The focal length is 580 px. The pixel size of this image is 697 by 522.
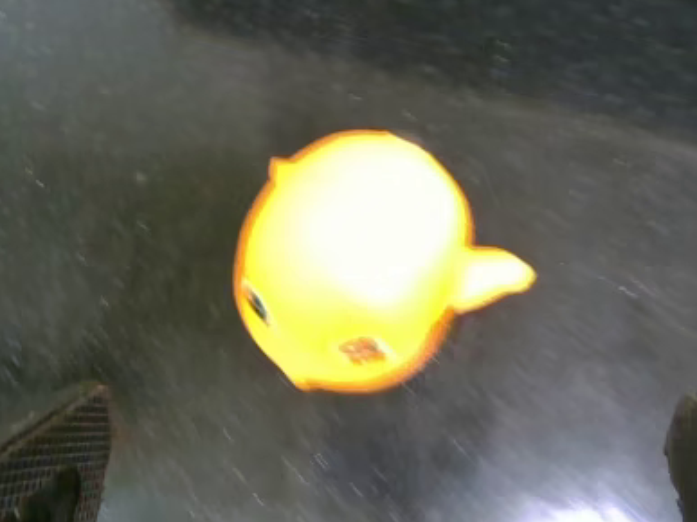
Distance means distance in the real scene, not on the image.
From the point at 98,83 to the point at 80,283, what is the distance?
0.364ft

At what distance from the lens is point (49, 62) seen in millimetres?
320

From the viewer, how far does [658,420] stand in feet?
0.82

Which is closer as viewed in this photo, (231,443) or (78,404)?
(78,404)

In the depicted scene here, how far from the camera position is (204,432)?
26.2cm

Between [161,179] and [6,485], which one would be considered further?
[161,179]

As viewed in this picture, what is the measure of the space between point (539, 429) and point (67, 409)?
8.22 inches

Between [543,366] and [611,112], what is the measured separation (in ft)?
0.44

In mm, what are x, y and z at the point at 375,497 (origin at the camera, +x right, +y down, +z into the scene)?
(12, 101, 250)

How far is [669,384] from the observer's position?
253mm

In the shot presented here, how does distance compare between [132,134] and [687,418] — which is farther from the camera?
[132,134]

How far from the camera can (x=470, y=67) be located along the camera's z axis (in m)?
0.30

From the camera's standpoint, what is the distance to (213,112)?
0.30m

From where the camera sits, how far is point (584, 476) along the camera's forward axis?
24.6cm

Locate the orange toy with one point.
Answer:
(359, 263)

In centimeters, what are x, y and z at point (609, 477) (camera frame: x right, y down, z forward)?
(11.0, 9.1, 24.5)

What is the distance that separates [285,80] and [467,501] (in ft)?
0.73

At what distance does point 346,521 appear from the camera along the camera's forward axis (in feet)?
0.81
